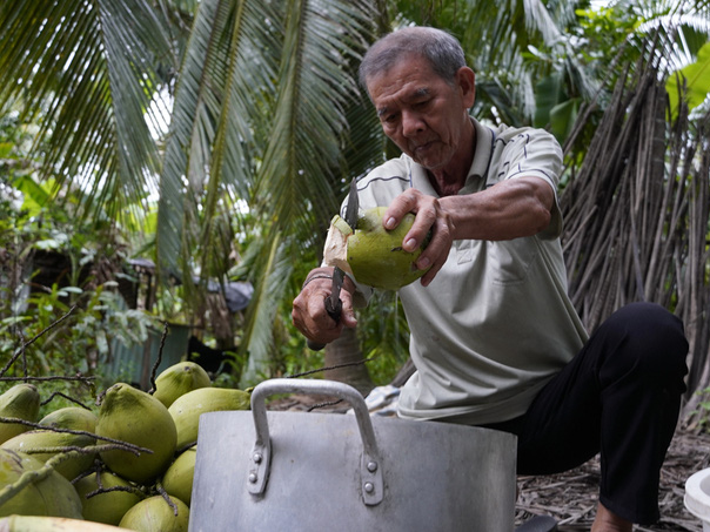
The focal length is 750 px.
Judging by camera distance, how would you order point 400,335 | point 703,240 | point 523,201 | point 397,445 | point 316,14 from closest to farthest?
point 397,445 < point 523,201 < point 703,240 < point 316,14 < point 400,335

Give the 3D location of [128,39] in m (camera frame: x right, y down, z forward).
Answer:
(-1.21, -1.21, 4.05)

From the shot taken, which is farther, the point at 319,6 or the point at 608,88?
the point at 608,88

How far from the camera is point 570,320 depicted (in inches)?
77.2

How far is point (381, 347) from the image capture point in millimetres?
7228

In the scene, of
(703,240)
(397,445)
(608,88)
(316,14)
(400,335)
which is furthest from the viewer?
(608,88)

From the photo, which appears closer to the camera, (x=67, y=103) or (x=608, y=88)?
(x=67, y=103)

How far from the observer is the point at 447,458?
111cm

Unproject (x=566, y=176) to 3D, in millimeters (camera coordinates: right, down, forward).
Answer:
(2032, -860, 7247)

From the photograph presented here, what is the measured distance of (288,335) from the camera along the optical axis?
10095 mm

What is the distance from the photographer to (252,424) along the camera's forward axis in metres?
1.14

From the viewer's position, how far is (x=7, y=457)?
3.44 ft

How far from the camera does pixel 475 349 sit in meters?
1.97

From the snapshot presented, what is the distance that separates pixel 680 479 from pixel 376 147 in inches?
131

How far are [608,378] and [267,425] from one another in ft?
2.75

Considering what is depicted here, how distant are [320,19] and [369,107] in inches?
47.0

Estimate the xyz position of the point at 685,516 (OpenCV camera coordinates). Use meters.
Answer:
(0.96, 0.72, 2.17)

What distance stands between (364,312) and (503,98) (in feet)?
11.4

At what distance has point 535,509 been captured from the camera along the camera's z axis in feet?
7.55

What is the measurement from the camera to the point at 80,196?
4.26m

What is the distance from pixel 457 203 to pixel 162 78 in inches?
320

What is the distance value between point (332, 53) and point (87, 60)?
4.35ft

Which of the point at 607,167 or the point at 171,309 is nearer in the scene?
the point at 607,167
